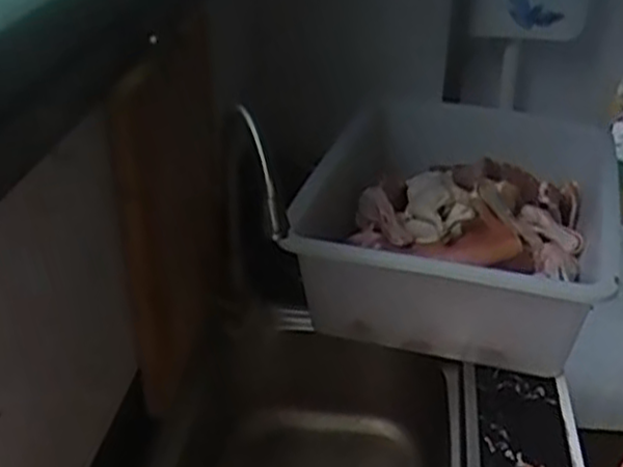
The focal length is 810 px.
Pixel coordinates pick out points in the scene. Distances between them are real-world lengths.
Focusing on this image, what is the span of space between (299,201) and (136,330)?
211mm

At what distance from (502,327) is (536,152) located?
0.718 meters

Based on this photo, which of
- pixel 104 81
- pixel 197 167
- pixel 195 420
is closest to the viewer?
pixel 104 81

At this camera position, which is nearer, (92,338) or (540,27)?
(92,338)

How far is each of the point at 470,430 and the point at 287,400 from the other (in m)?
0.240

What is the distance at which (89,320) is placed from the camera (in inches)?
30.35

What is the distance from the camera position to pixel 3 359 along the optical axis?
29.48 inches

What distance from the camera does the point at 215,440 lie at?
90.7 centimetres

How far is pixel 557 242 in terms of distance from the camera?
2.960 feet

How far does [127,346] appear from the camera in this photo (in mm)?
842

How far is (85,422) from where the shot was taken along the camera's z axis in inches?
34.57

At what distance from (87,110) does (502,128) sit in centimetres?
109.0

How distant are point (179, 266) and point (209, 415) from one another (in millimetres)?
195

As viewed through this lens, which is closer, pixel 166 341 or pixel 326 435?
pixel 166 341

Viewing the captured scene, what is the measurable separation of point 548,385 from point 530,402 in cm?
3.5

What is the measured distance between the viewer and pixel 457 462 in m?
0.781

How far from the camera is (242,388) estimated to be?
3.011 feet

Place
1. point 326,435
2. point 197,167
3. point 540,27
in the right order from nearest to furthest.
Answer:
point 197,167
point 326,435
point 540,27

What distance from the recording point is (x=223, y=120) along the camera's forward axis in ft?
2.208

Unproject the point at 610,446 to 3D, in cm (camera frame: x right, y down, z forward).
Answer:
(49.0, 35.1, 131.5)

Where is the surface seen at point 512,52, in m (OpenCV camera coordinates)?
(0.369, -0.333, 1.480)

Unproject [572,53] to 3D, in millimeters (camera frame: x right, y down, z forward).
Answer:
(496, -343, 1524)

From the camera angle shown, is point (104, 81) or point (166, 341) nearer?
point (104, 81)
